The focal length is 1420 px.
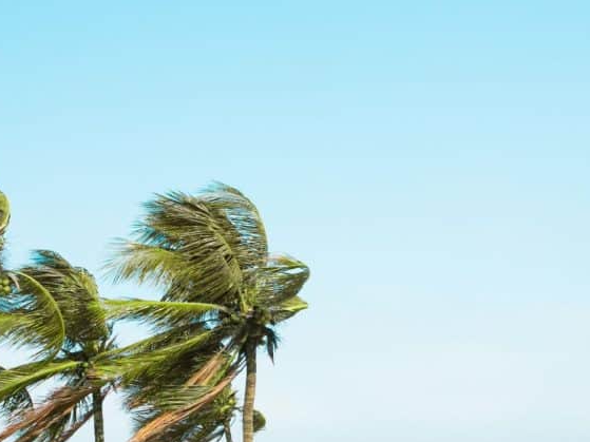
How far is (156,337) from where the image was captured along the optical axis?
128ft

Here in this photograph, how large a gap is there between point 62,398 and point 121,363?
2017 mm

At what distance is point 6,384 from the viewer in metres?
39.1

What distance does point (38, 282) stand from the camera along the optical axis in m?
37.1

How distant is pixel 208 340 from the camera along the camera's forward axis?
1517 inches

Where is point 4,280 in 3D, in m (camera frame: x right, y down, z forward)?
(-7.32, 1.49, 35.82)

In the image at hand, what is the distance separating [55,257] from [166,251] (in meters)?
3.05

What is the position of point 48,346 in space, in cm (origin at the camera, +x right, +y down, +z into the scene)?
(-657, 334, 3783)

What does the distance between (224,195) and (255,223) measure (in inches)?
46.9

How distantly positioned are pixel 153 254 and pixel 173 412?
4.59m

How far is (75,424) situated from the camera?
1594 inches

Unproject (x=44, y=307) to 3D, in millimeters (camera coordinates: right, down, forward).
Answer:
(-6542, 2262, 37148)

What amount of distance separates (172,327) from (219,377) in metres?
1.88

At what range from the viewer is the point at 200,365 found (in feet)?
126

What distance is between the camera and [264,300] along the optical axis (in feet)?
126

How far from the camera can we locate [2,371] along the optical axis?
130 feet

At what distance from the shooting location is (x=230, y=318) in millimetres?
38240

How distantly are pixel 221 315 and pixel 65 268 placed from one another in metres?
4.38
